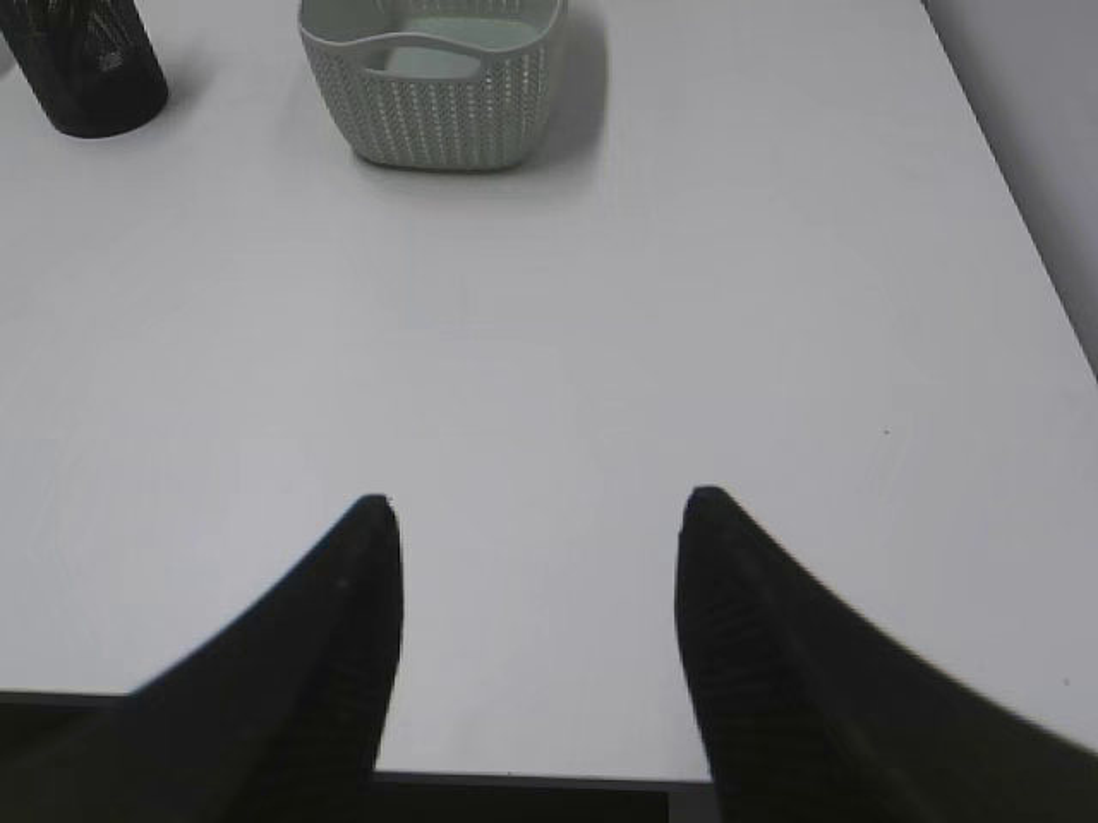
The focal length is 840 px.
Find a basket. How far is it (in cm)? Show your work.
Location: (433, 84)
Endpoints: (319, 85), (553, 85)
Size in the image = 553 − 319 = 234 px
Real size ≈ 13.3 cm
Distance from the camera = focal length × real size ÷ size in the image = 840 × 13.3 ÷ 234 = 47.7 cm
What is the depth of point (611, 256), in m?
0.474
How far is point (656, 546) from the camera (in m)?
0.364
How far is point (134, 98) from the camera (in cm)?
53.9
